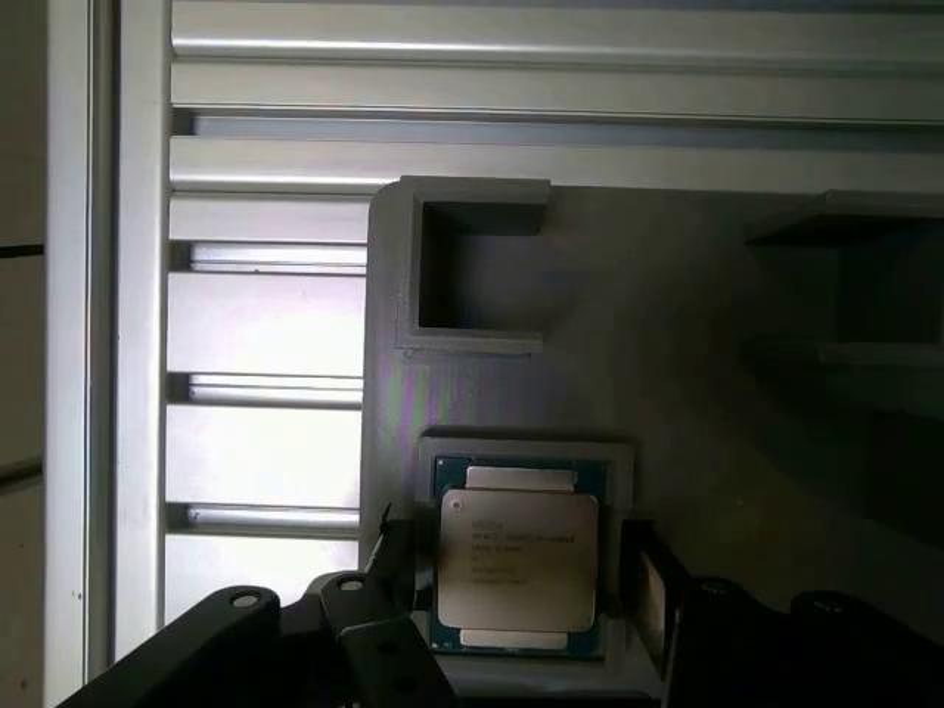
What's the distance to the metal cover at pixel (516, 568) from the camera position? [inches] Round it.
As far as I can tell, the metal cover at pixel (516, 568) is 6 inches from the camera.
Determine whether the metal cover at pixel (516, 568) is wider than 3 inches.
Nope
